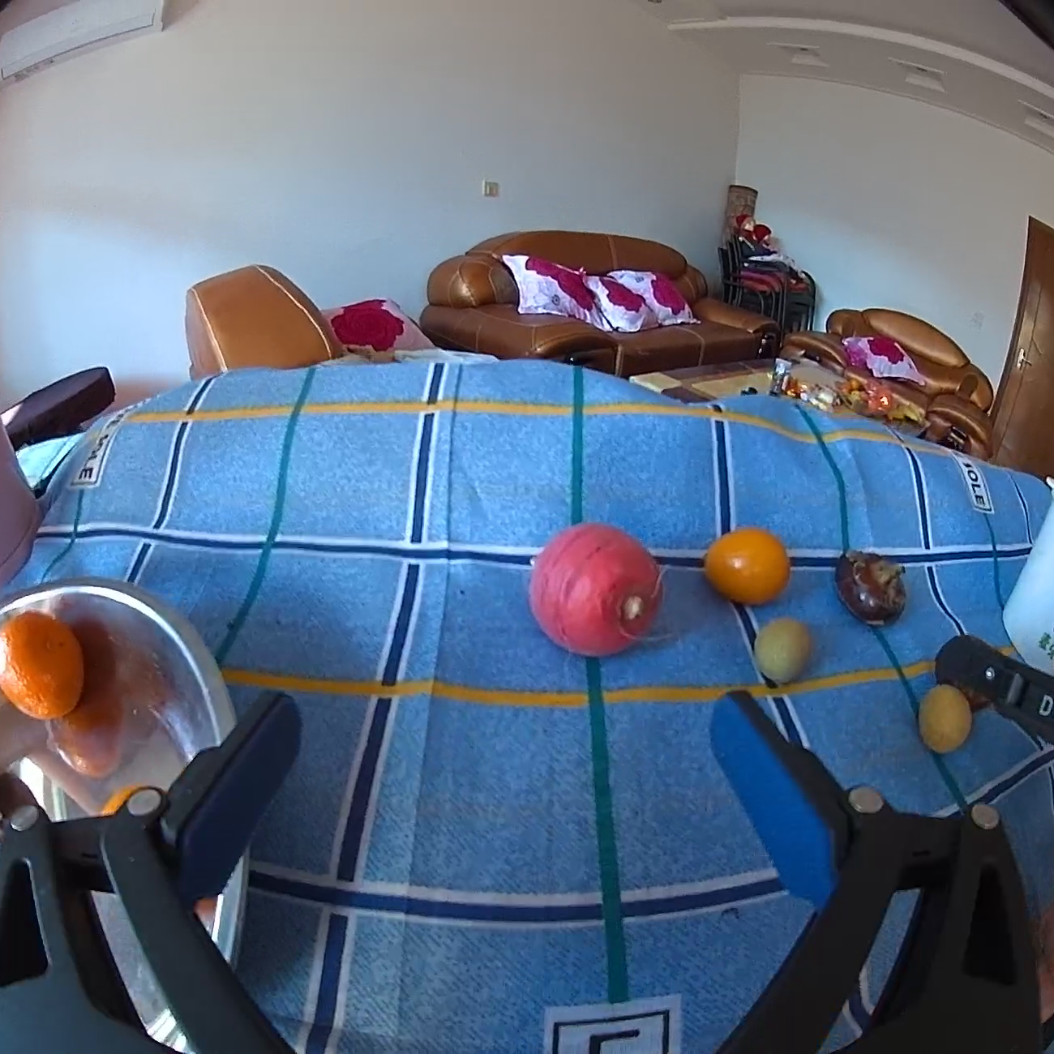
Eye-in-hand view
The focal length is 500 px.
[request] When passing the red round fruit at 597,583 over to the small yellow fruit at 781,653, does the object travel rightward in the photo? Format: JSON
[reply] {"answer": "yes"}
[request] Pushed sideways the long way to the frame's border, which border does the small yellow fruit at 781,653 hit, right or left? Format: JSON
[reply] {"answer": "left"}
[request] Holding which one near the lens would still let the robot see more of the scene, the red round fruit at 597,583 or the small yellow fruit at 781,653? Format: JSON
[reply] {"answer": "the small yellow fruit"}
